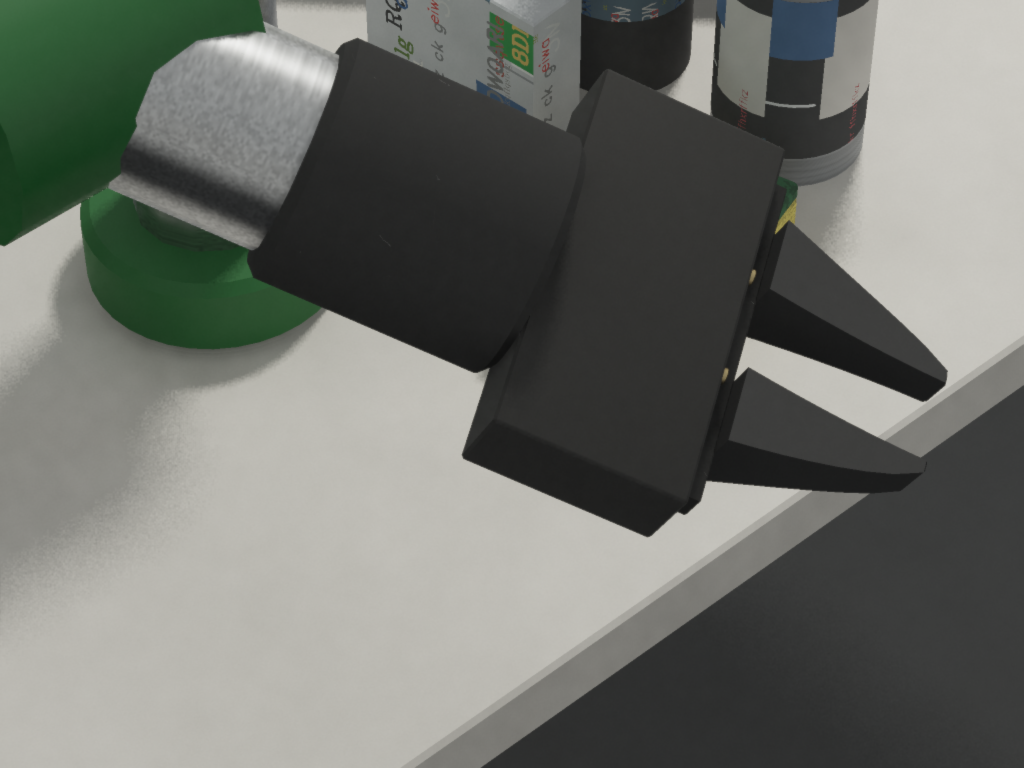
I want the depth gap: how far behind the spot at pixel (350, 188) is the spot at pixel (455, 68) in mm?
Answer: about 422 millimeters
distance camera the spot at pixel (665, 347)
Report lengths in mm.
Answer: about 867 millimeters
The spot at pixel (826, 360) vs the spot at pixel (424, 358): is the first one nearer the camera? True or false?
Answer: true
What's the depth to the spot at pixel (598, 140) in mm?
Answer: about 886 millimeters
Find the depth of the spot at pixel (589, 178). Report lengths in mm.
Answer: about 880 millimeters
